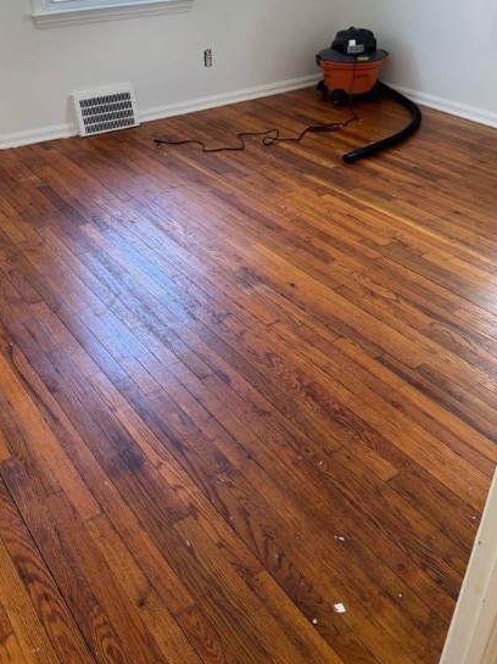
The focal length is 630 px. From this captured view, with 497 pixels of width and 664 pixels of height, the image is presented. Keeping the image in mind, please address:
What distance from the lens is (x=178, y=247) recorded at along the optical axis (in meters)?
2.83

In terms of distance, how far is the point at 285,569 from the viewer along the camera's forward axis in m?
1.54

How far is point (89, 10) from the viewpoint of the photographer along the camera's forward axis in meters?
3.62

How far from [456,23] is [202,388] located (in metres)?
3.47

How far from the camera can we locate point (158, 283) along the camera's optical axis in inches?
102

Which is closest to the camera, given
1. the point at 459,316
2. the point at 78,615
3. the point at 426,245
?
the point at 78,615

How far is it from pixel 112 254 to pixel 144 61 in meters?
1.93

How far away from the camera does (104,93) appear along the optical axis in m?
3.93

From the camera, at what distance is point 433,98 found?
4512 mm

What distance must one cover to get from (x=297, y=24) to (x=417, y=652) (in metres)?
4.44

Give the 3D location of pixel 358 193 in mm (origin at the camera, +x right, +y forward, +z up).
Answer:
(589, 3333, 746)

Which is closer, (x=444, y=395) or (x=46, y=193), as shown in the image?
(x=444, y=395)

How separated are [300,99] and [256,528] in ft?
12.5

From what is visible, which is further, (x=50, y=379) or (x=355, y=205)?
(x=355, y=205)

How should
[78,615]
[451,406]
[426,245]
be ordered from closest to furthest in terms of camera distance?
[78,615] → [451,406] → [426,245]

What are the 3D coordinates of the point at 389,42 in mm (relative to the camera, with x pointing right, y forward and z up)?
(1061, 4619, 2187)

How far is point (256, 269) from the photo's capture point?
268 cm

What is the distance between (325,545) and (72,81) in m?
3.32

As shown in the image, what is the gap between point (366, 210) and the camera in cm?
317

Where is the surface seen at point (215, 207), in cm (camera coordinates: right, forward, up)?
(-17, 317, 64)

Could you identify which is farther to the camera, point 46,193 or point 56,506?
point 46,193

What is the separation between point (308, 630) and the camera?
1431mm

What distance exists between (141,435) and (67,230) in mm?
1428
